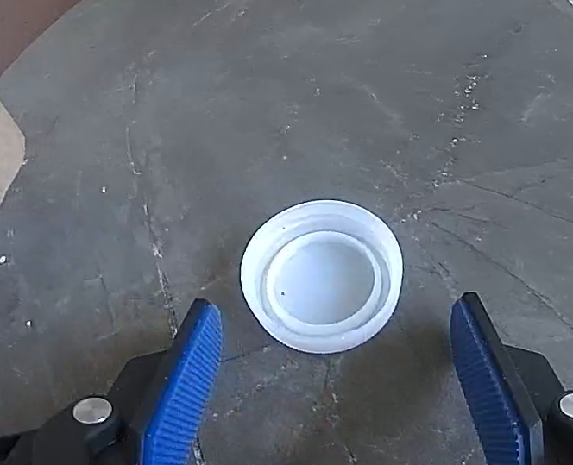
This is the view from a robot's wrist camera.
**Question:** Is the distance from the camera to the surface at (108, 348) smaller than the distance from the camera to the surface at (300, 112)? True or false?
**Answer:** true

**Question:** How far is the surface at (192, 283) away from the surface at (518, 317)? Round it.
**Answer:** 0.09 meters

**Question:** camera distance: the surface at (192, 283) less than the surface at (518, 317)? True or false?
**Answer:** false

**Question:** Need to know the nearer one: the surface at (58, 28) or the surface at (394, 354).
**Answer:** the surface at (394, 354)

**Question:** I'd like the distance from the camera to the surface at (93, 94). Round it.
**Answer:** 0.20 meters

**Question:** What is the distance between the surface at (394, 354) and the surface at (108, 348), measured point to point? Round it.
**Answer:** 0.08 meters

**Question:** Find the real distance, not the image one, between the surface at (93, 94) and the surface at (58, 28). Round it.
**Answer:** 0.07 meters

